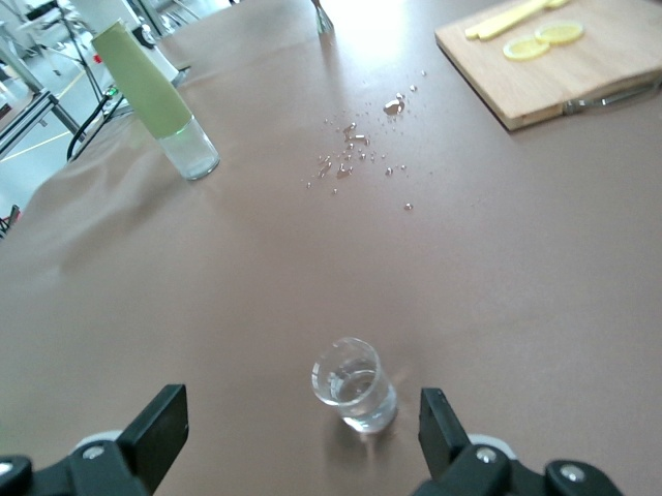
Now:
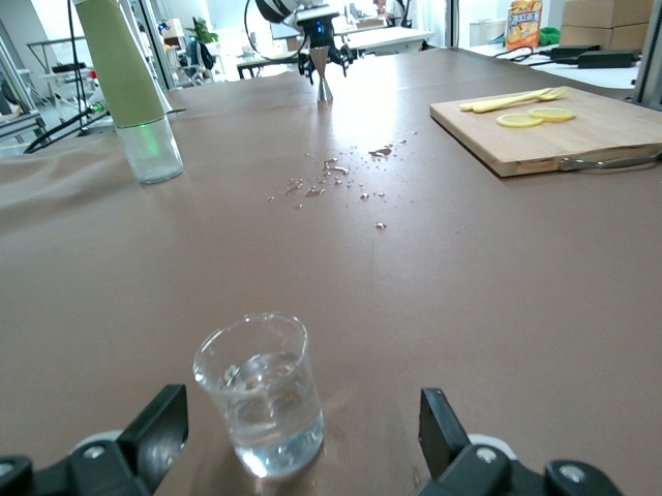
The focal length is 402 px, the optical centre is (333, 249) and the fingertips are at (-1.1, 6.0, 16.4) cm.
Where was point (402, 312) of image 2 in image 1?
[437, 295]
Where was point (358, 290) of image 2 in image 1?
[400, 278]
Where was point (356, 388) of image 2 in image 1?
[411, 363]
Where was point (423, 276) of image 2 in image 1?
[449, 257]
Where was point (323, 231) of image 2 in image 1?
[361, 219]
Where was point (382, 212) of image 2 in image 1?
[407, 189]
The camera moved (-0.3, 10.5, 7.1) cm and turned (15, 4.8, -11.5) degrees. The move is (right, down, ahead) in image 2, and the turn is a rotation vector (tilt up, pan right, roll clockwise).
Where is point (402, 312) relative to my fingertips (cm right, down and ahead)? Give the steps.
Same point in image 1: (437, 295)
Lens distortion: small
Corrected for the turn = (437, 295) rotated by (-15, -4.8, 11.5) degrees = (385, 423)
Shift in y = 423 - 312 = 111 px
Pixels from centre = 423 - 249 = 174 px
Depth = (focal length * move down - pixels from centre * move ahead) / shift = (402 * 10.5 - 174 * 7.1) / 111 = (4221 - 1235.4) / 111 = 2985.6 / 111 = 26.9 cm
Right of the camera = (x - centre x) * depth / focal length = (402 - 333) * 26.9 / 402 = 4.6 cm
Down from the camera = (y - centre y) * depth / focal length = (312 - 249) * 26.9 / 402 = 4.2 cm
Offset = (right, down, depth) - fingertips = (4.6, 4.2, 26.9) - (-1.1, 6.0, 16.4) = (5.7, -1.8, 10.5) cm
Between the fingers? no
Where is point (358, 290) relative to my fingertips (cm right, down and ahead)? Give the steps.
Same point in image 1: (400, 278)
Lens distortion: small
Corrected for the turn = (400, 278) rotated by (-15, -4.8, 11.5) degrees = (350, 397)
Shift in y = 397 - 290 = 107 px
Pixels from centre = 397 - 249 = 148 px
Depth = (focal length * move down - pixels from centre * move ahead) / shift = (402 * 10.5 - 148 * 7.1) / 107 = (4221 - 1050.8) / 107 = 3170.2 / 107 = 29.6 cm
Right of the camera = (x - centre x) * depth / focal length = (358 - 333) * 29.6 / 402 = 1.8 cm
Down from the camera = (y - centre y) * depth / focal length = (290 - 249) * 29.6 / 402 = 3.0 cm
Offset = (right, down, depth) - fingertips = (1.8, 3.0, 29.6) - (-1.1, 6.0, 16.4) = (2.9, -3.0, 13.2) cm
Between the fingers? no
